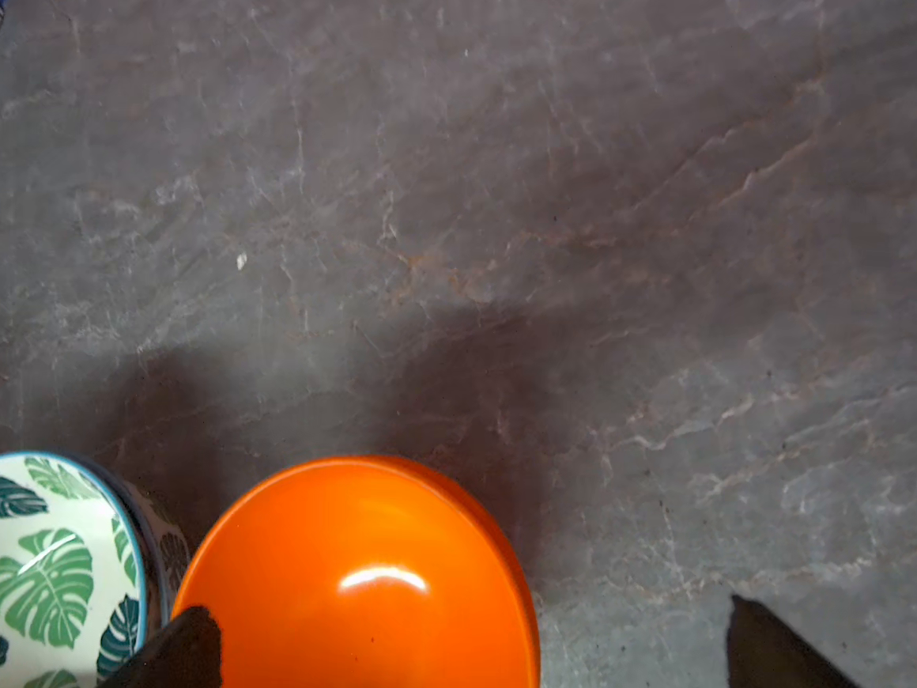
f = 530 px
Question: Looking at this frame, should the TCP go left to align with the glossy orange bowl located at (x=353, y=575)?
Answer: yes

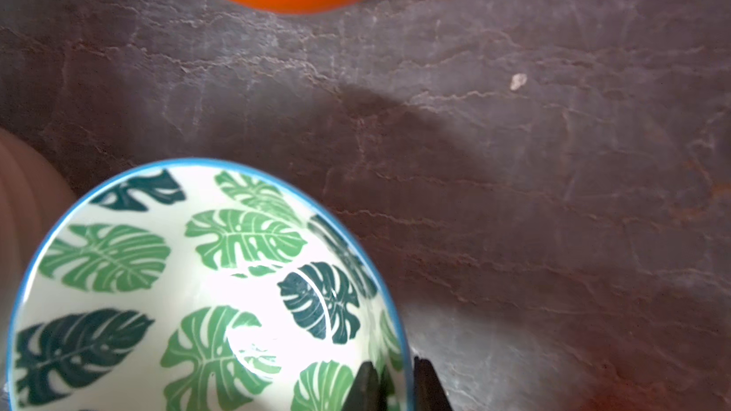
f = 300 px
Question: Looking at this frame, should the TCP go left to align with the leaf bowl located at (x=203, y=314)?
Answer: yes

